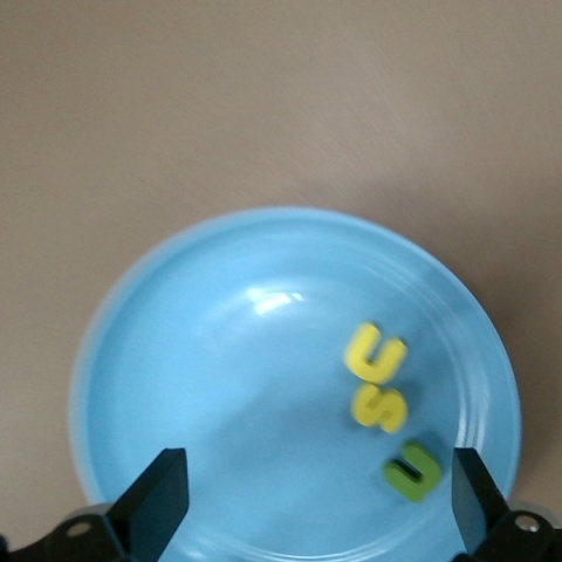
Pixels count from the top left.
Work out how much the end effector should move sideways and vertically to point at the blue plate at column 212, row 350. Use millimetres.
Go 56 millimetres left and 27 millimetres up.
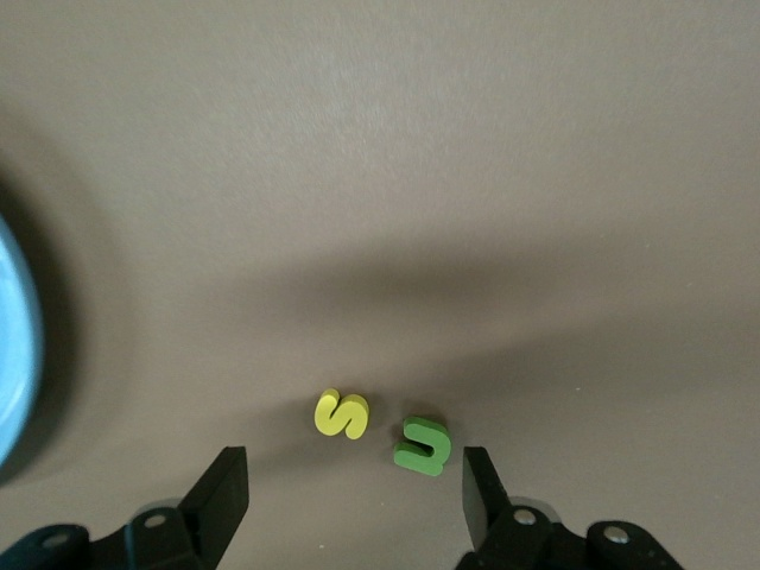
Work out how much the end effector should move sideways and vertically to point at the blue plate at column 19, row 305. Use millimetres.
Go 134 millimetres left and 54 millimetres up.
